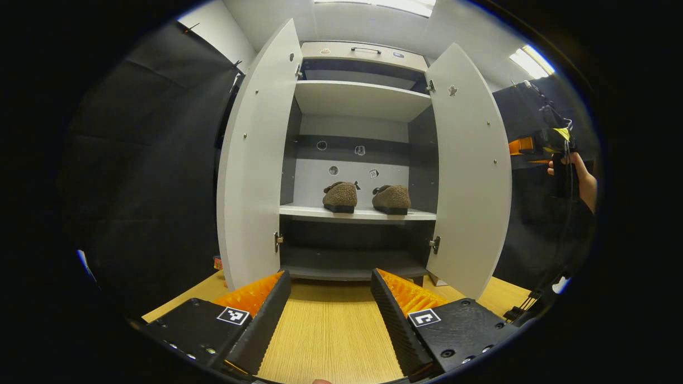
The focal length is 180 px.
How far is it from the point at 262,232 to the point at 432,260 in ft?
1.551

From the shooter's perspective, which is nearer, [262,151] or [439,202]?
[262,151]

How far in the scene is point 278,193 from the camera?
45.1 cm

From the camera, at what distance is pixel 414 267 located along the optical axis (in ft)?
1.547

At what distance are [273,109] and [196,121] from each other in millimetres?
728

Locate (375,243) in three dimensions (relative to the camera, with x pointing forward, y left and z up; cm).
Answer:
(70.8, -14.1, -24.6)

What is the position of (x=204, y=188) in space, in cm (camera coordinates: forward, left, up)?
(74.5, 72.6, 2.6)

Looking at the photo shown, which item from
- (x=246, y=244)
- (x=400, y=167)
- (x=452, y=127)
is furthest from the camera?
(x=400, y=167)

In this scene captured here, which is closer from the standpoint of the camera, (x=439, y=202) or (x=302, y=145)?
(x=439, y=202)

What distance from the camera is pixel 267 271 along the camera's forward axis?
1.177ft

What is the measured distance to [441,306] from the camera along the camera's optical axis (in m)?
0.067

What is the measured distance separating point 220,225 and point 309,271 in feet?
1.011

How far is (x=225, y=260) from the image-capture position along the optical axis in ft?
0.686

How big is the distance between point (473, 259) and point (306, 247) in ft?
1.822

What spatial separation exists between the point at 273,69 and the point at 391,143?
62.3 centimetres

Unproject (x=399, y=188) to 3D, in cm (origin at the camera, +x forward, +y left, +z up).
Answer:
(45.0, -15.2, 1.0)

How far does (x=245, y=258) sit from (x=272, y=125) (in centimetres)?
31.7

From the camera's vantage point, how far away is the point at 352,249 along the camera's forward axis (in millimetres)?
657

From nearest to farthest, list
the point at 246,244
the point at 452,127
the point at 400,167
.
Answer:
1. the point at 246,244
2. the point at 452,127
3. the point at 400,167

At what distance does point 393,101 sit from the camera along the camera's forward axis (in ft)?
1.846

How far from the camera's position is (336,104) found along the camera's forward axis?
0.634 m

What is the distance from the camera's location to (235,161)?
22.6 centimetres

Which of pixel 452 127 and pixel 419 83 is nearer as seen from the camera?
pixel 452 127
